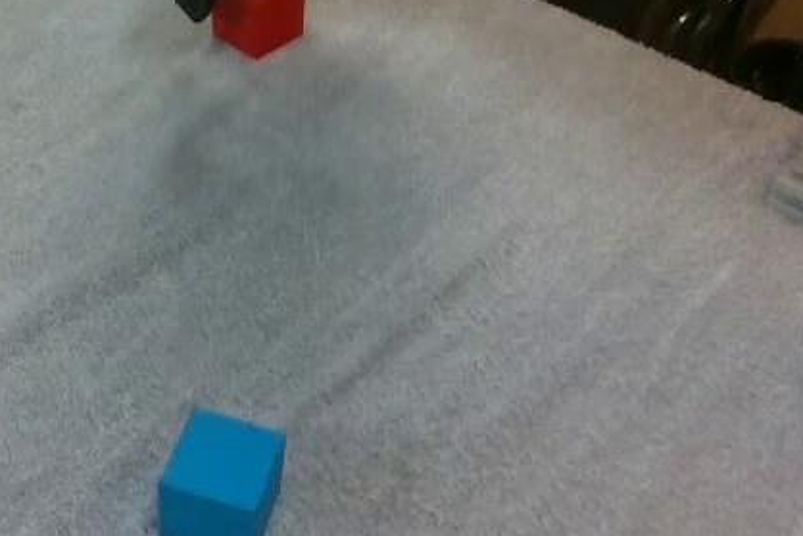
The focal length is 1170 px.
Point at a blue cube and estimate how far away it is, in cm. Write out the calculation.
Pixel: (218, 488)
Opposite edges: (166, 468), (274, 502)
Size in the image = √((274 - 166)² + (502 - 468)²) = 113 px
Actual size ≈ 4.2 cm
Depth = focal length × actual size / size in the image = 1170 × 4.2 / 113 = 43.5 cm
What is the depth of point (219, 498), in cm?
40.9
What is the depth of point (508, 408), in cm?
48.0
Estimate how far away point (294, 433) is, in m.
0.471
